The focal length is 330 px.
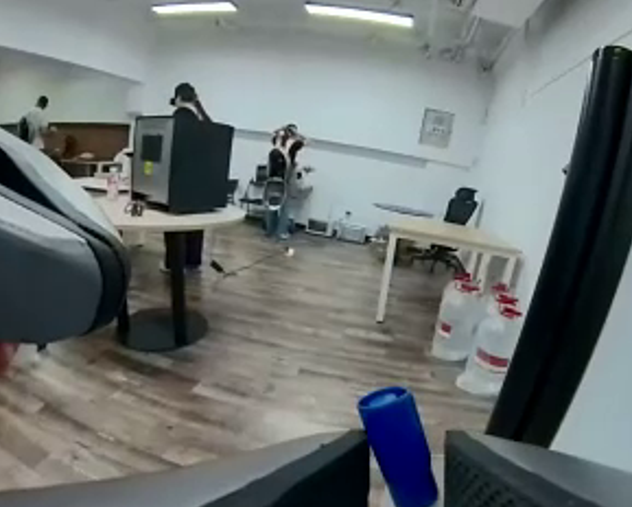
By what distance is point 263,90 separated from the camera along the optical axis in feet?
15.48

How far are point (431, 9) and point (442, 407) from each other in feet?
12.61

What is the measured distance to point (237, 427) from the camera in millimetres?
1369

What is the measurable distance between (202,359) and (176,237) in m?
0.67

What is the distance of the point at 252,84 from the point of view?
4740 mm

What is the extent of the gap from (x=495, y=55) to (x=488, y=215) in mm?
2380

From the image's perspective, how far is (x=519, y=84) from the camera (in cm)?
280.7

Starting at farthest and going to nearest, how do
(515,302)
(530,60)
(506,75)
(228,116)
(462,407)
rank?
1. (228,116)
2. (506,75)
3. (530,60)
4. (515,302)
5. (462,407)

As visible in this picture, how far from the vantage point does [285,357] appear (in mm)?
1938

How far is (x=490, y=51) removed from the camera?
3.59 metres

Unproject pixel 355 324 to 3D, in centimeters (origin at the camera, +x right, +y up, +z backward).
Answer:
(28.2, -53.1, -243.1)

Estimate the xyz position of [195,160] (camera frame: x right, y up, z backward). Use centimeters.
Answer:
(-63.1, 47.5, -172.4)

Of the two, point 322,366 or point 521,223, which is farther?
point 521,223

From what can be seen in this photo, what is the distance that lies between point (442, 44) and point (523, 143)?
7.325 ft

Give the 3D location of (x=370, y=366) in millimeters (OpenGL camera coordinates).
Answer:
(310, -681, -1910)

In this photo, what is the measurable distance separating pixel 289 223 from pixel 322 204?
0.56 metres

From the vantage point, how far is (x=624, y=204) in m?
0.08

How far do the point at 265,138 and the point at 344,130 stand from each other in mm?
1185

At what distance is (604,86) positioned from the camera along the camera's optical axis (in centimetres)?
8.9

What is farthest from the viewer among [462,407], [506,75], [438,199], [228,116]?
[228,116]

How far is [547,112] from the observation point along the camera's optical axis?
203.1 centimetres

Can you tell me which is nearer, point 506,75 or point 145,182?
point 145,182

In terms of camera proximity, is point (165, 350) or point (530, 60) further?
point (530, 60)
